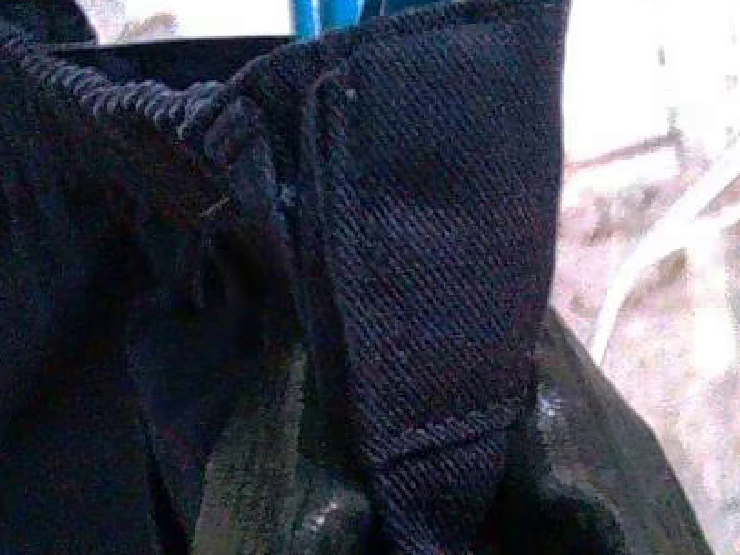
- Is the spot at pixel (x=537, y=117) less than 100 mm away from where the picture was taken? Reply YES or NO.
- YES
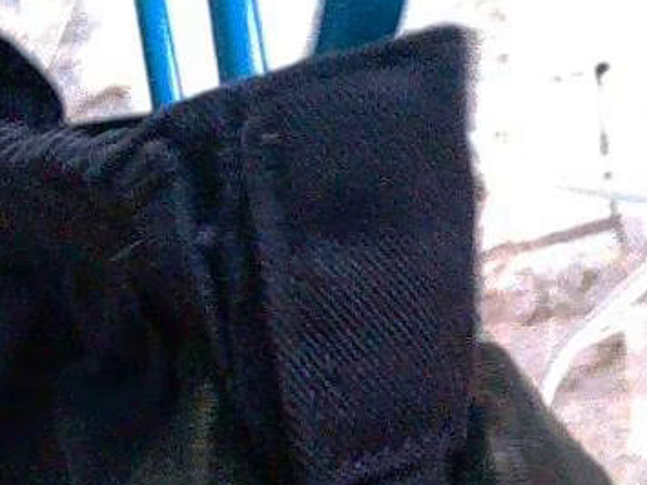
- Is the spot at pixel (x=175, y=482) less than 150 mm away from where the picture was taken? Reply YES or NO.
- YES
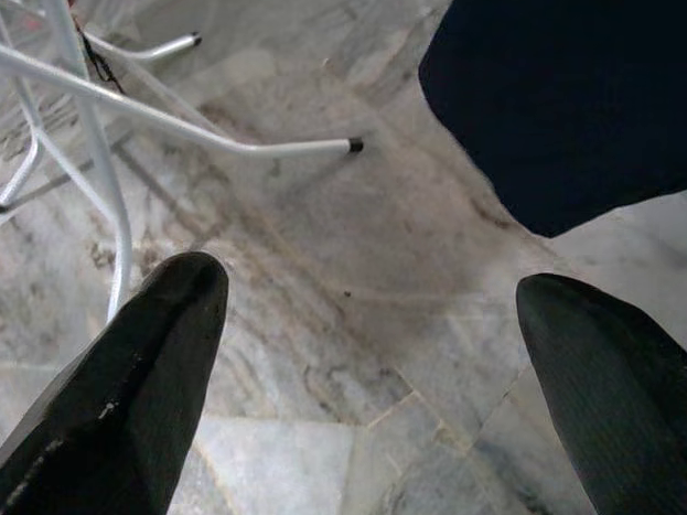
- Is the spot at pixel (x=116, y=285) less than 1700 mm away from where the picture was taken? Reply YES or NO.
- YES
